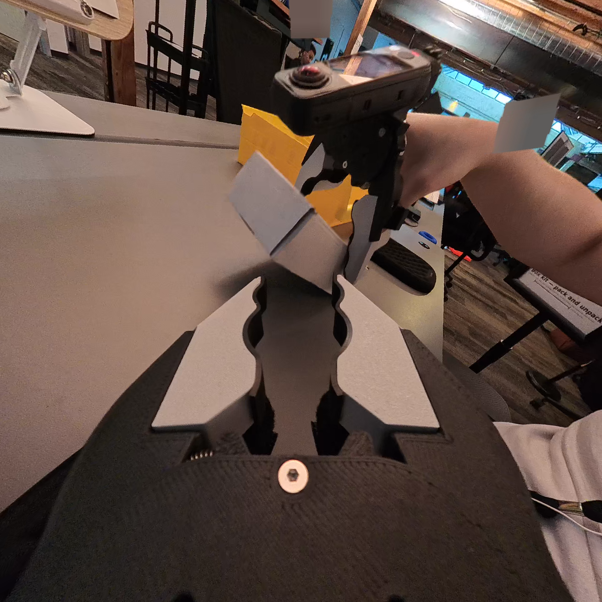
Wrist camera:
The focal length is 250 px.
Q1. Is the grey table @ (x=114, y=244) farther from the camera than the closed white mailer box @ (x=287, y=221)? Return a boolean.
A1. true

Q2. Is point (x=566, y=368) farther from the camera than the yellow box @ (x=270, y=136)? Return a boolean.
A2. true

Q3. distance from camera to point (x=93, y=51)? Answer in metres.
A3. The depth is 3.414 metres.

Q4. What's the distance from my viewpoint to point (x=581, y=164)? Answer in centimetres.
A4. That's 484.3 centimetres.

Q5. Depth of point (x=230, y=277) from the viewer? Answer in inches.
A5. The depth is 10.9 inches.

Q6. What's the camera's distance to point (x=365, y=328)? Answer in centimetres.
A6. The camera is 9.4 centimetres from point (x=365, y=328).

